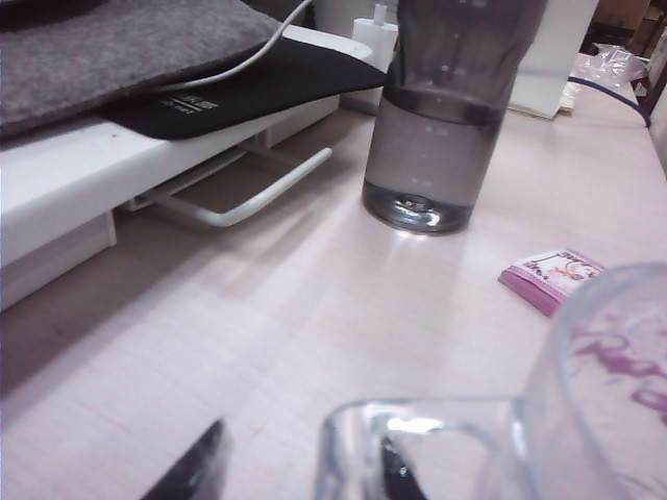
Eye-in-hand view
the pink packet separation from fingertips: 7.5 in
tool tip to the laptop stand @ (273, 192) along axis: 5.6 in
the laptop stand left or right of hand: Left
